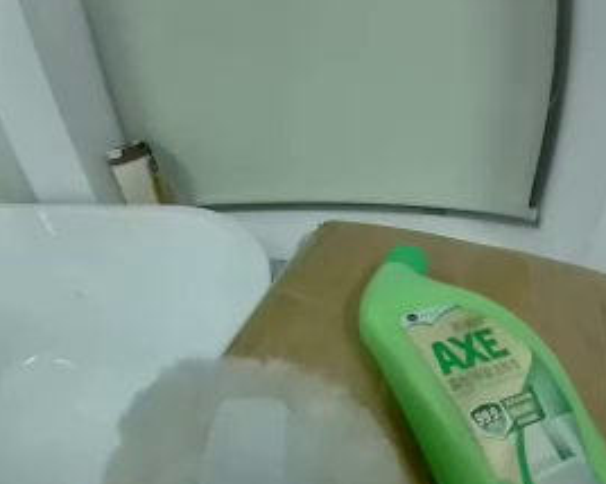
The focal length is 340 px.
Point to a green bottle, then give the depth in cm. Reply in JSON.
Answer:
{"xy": [500, 430], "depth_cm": 12.3}

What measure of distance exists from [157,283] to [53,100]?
0.410 metres

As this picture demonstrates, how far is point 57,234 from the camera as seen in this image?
65.9 cm

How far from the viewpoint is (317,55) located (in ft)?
1.839

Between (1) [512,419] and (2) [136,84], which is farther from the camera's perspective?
(2) [136,84]

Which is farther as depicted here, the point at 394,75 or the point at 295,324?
the point at 394,75

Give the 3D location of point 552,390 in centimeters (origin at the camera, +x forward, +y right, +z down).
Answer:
(13.6, 12.2, 6.0)

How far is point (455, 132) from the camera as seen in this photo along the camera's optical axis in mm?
549

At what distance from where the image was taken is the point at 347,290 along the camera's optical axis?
266 millimetres

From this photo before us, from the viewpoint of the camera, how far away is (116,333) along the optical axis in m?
0.690

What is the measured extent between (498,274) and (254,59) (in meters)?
0.518

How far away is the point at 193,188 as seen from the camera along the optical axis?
74.0 centimetres

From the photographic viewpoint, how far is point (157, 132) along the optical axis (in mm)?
695

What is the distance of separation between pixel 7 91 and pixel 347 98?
661 millimetres

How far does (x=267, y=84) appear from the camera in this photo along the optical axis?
1.981 feet

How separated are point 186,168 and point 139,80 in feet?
0.667

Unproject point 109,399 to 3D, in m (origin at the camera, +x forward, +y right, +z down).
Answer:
(0.668, -0.464, 0.353)

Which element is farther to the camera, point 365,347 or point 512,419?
point 365,347
